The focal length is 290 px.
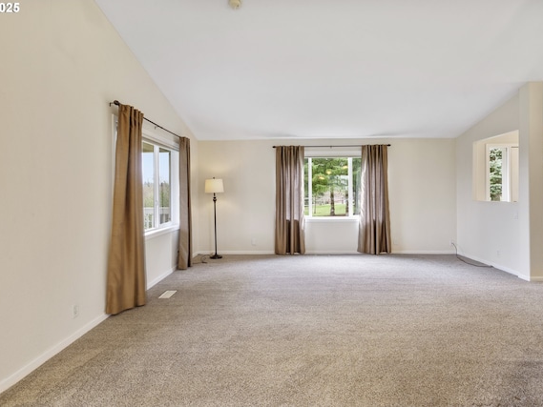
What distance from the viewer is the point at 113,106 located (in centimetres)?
311

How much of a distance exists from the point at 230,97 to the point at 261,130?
119 cm

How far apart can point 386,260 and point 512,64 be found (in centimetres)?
331

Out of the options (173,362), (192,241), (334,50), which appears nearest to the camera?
(173,362)

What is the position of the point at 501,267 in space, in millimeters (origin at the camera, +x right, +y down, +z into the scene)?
(3568, 992, 4384)

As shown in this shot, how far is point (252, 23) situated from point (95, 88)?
1.65 m

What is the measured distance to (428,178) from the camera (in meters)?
5.67

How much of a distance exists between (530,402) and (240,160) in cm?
520

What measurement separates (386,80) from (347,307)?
2.93 meters

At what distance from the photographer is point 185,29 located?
306cm

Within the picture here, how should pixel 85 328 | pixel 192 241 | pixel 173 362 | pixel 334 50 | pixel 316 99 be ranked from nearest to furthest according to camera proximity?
pixel 173 362 < pixel 85 328 < pixel 334 50 < pixel 316 99 < pixel 192 241

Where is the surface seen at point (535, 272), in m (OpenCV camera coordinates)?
(3.56, 0.92, 3.78)

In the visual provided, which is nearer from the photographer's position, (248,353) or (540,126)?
(248,353)

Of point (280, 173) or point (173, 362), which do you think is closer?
point (173, 362)

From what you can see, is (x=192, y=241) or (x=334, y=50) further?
(x=192, y=241)

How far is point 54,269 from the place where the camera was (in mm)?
2295

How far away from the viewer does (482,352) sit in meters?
2.11

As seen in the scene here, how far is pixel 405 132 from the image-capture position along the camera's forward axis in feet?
17.8

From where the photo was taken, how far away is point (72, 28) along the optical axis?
2.51 m

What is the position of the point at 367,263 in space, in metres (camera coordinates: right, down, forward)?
(1.66, 1.03, 4.92)

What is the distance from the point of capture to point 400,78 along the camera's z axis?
12.3 ft

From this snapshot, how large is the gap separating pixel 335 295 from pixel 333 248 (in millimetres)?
2550

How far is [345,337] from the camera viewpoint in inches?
94.1
